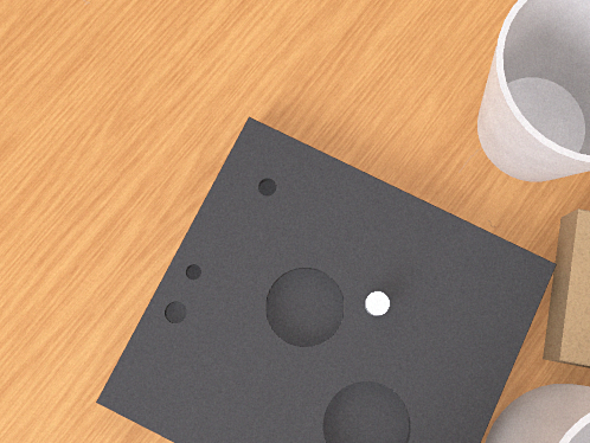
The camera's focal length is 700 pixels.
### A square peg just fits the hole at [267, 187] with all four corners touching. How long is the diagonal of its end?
1 centimetre

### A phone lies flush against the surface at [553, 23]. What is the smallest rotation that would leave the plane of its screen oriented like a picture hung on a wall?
9°

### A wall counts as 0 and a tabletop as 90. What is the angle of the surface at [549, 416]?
0°

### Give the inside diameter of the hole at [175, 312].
1 centimetre

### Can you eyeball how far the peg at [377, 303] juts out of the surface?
1 centimetre

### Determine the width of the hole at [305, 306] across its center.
4 centimetres

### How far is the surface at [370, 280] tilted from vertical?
90°

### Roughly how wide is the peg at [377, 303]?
1 centimetre

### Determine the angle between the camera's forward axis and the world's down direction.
10°

